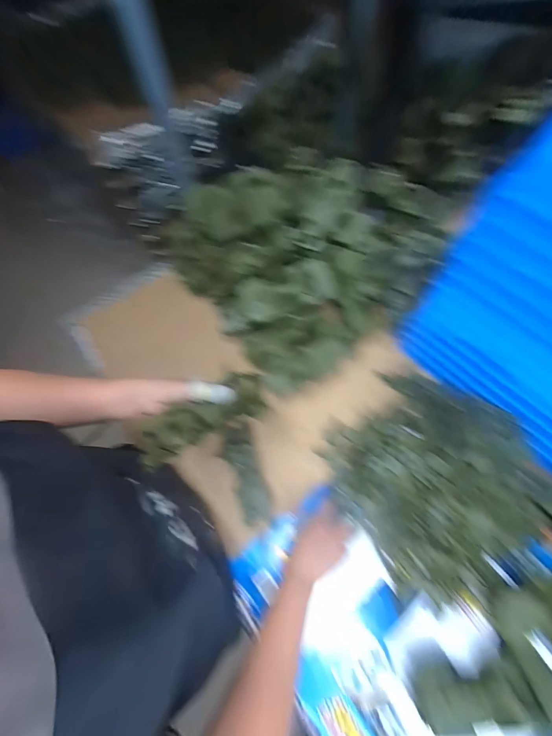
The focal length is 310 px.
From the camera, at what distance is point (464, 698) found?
40.0 cm

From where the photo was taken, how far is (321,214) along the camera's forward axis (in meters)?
0.63

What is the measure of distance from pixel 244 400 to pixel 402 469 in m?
0.28

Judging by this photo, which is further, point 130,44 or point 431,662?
point 130,44

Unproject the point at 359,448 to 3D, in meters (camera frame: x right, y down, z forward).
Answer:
(0.146, 0.140, 0.548)

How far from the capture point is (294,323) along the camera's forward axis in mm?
599

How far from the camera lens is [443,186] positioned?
28.12 inches

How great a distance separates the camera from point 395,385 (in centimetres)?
59.5

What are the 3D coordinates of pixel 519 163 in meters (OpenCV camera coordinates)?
(0.239, -0.201, 0.307)

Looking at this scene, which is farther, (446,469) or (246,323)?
(246,323)

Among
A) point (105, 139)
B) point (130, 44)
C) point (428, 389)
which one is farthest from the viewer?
point (105, 139)

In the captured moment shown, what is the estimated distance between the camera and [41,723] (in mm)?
147

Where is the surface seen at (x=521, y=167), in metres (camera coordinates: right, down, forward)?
(0.240, -0.196, 0.306)

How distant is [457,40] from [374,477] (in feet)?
2.86

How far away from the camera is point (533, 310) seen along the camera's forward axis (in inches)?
15.05

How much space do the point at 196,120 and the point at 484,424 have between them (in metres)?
1.44

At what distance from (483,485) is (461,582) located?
0.15 meters

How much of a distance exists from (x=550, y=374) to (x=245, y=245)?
0.51 m

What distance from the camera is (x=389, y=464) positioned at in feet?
1.67

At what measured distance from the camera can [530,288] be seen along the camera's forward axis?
14.53 inches

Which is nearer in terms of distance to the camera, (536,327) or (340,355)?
(536,327)

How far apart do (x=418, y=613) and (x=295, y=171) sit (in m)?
0.89

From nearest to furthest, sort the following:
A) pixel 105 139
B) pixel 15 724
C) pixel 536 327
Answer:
1. pixel 15 724
2. pixel 536 327
3. pixel 105 139
